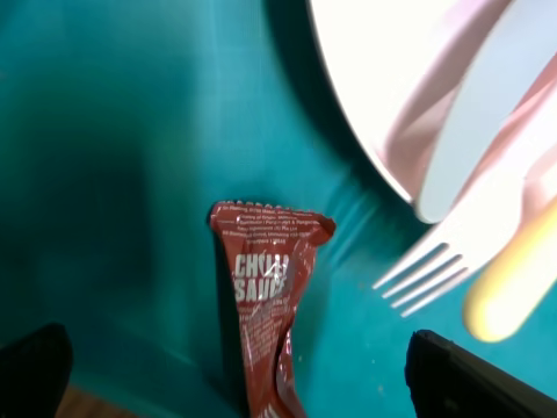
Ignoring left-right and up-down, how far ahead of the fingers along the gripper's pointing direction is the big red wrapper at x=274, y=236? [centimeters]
2.2 centimeters in the pointing direction.
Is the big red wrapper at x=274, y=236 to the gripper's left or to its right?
Right.
